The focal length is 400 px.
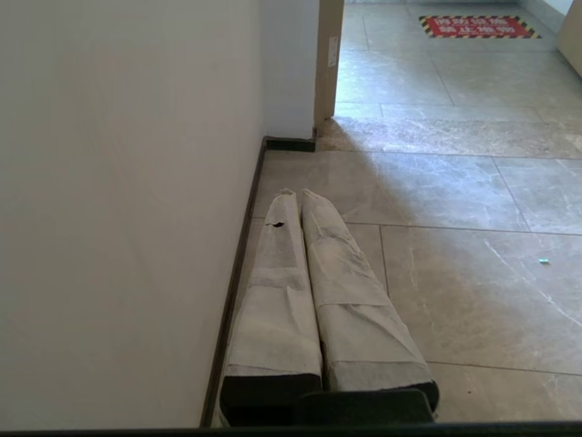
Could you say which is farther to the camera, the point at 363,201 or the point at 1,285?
the point at 363,201

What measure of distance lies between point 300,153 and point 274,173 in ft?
0.48

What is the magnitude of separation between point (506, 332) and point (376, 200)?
49.3 centimetres

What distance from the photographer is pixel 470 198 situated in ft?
4.03

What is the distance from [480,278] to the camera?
100.0 centimetres

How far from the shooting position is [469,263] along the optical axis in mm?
1033

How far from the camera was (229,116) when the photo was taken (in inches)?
32.54

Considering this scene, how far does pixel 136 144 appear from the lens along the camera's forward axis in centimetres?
39.5

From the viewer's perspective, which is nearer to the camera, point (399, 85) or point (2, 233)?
point (2, 233)

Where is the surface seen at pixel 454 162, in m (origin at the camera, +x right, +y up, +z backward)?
(0.541, 0.184, -1.366)

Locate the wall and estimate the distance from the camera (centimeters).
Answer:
(58, 212), 27.2 centimeters

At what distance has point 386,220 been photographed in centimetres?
115.1

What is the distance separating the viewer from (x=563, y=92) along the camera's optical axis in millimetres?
1772

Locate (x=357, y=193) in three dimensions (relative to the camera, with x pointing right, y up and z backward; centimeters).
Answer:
(20.2, 7.4, -123.9)

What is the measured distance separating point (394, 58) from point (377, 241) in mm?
1345

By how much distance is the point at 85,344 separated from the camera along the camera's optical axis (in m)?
0.31

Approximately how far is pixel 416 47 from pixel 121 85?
2.17m

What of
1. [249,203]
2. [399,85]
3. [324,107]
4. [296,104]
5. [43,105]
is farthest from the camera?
[399,85]
